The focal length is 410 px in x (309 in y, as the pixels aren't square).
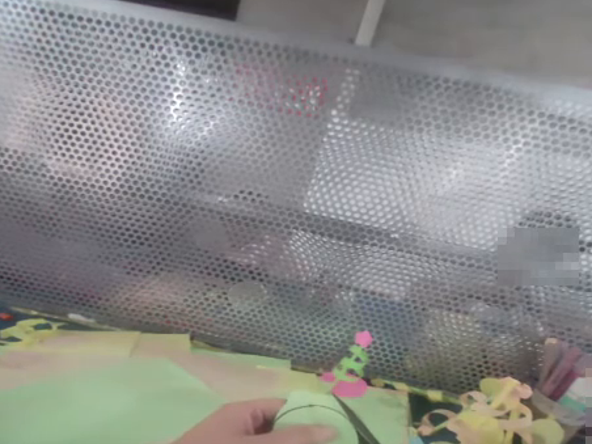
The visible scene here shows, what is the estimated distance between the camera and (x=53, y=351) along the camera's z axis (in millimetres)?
445

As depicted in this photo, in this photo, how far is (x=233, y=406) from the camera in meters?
0.236

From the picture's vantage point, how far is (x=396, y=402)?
1.456 ft

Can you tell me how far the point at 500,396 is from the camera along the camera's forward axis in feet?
1.146

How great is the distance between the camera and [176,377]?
42.6cm

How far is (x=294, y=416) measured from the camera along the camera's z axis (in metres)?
0.237
